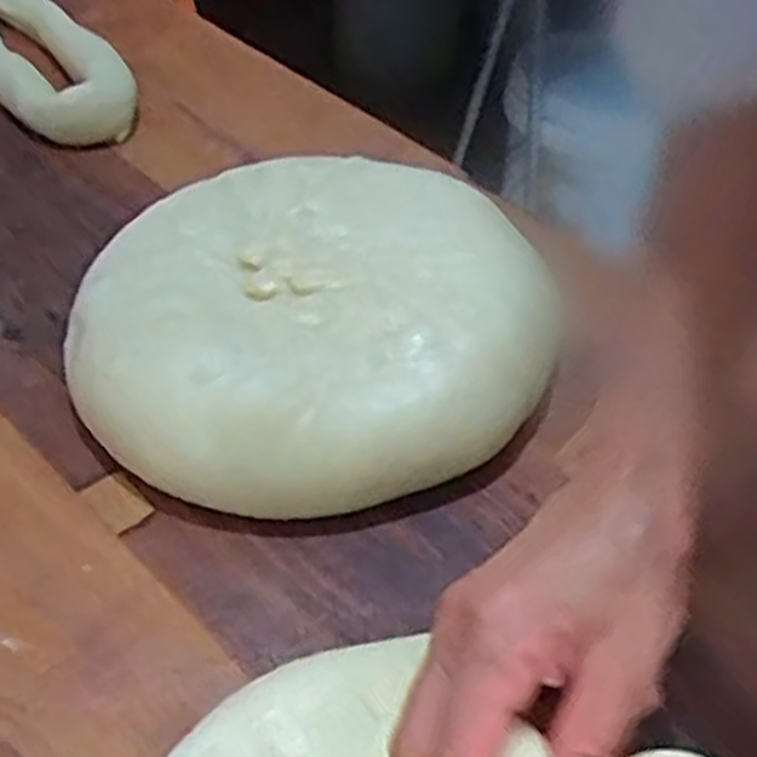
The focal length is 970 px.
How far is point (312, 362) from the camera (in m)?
0.48
